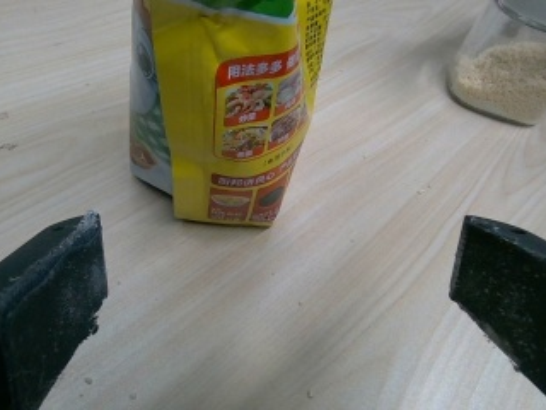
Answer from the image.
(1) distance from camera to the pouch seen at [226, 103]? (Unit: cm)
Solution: About 10.7 cm from the camera.
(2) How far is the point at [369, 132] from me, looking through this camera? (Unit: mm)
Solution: 246 mm from the camera.
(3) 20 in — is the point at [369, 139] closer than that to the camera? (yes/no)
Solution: Yes
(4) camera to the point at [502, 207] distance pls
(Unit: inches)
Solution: About 8.9 in.
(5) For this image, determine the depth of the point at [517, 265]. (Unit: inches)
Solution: The depth is 3.0 in.
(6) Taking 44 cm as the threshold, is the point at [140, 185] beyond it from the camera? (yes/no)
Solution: No
